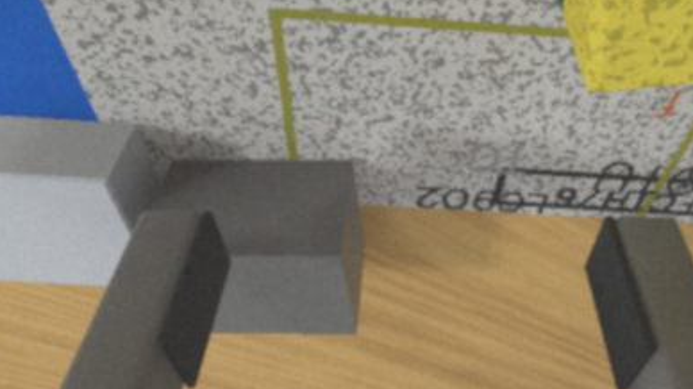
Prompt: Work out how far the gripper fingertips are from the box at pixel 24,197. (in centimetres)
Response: Roughly 9.9 centimetres

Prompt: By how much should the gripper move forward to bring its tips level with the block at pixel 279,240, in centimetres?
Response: Roughly 1.1 centimetres

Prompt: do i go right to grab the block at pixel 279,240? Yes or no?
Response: No

